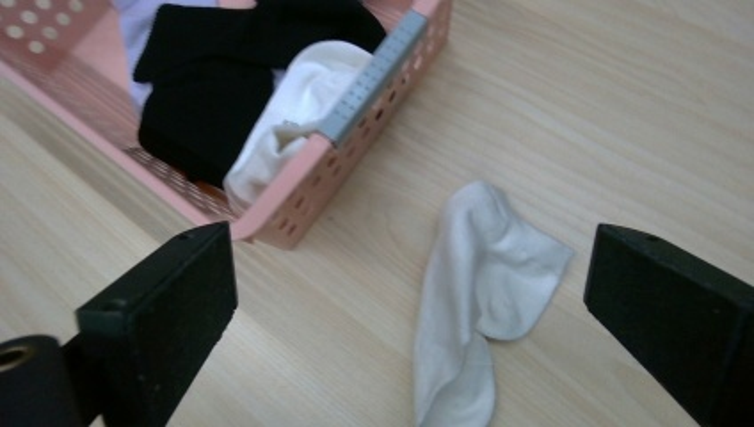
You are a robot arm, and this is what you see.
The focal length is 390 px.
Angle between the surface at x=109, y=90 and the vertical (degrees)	89
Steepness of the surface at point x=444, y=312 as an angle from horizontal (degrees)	8
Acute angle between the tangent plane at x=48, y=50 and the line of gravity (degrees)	4
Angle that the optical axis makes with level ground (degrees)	72
